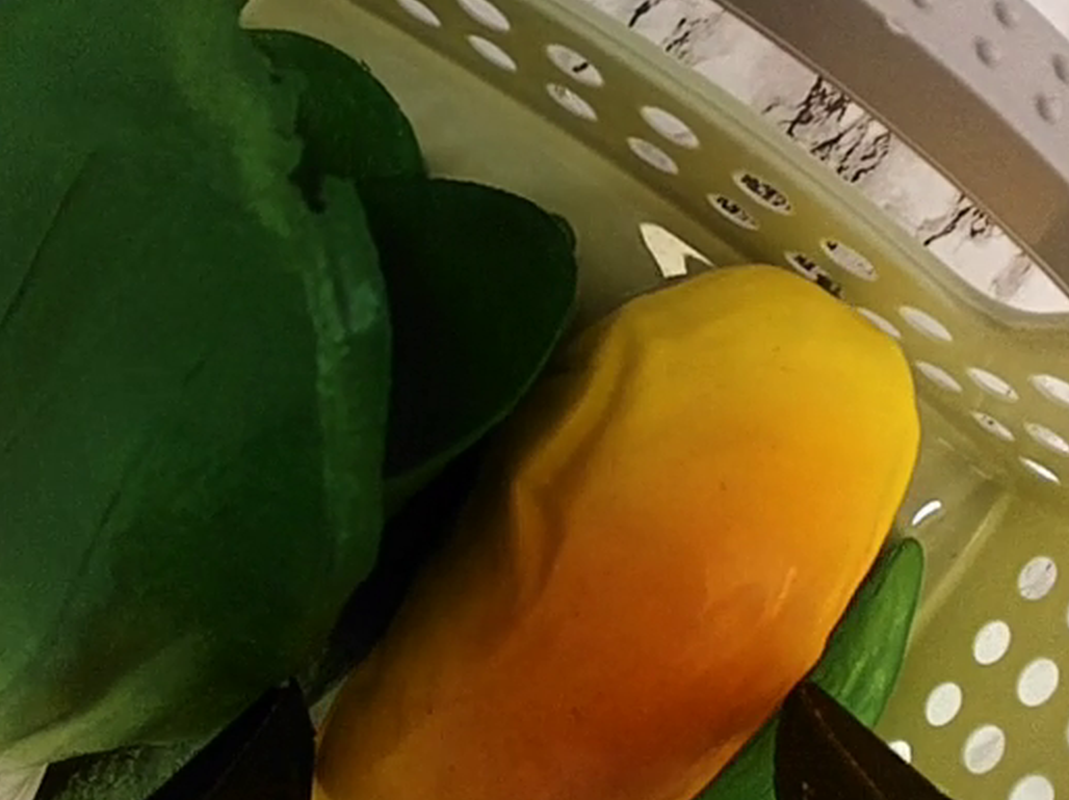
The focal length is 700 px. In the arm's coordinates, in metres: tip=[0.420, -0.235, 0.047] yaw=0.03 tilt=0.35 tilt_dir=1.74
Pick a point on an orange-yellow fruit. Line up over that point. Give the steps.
Orange-yellow fruit: pixel (676, 524)
Spot straight below the gripper: (541, 727)
Error right in the image: about 0.017 m
Error up in the image: about 0.037 m
Image right, in the arm's axes = (cos(yaw), sin(yaw)) = (cos(0.03), sin(0.03)) = (1.000, 0.030)
Image up, in the arm's axes = (-sin(yaw), cos(yaw)) = (-0.030, 1.000)
Move = error right * image right + error up * image up = 0.017 * (1.000, 0.030) + 0.037 * (-0.030, 1.000) = (0.016, 0.038) m
Target = tip + move = (0.420, -0.235) + (0.016, 0.038) = (0.436, -0.197) m
Distance to move = sqrt(0.016^2 + 0.038^2) = 0.041 m
Lined up to begin with (within 0.02 m)? 0.041 >= 0.02, so no
